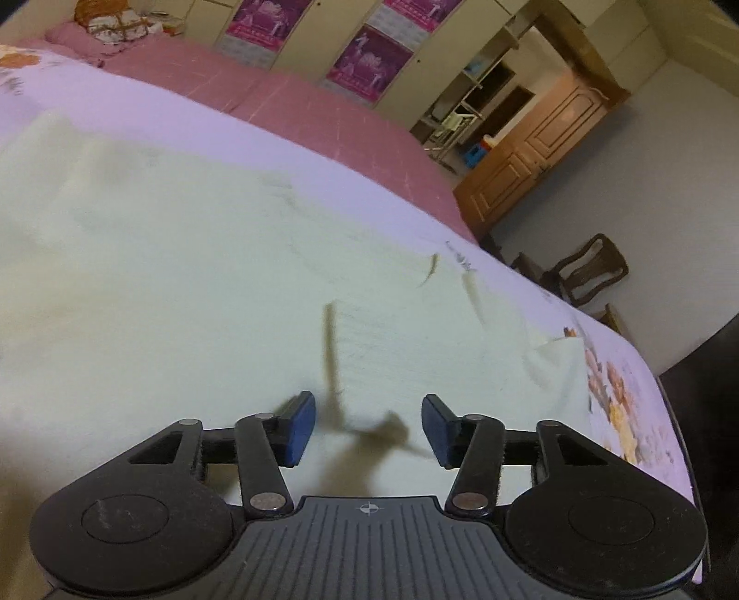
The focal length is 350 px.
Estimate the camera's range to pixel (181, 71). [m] Around 0.850 meters
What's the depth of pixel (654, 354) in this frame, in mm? Around 1650 millimeters
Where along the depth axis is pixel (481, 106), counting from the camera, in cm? Around 500.0 centimeters
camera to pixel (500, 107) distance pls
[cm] Around 501.7 centimeters
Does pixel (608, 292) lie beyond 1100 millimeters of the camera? Yes
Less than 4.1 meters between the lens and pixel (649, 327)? Yes
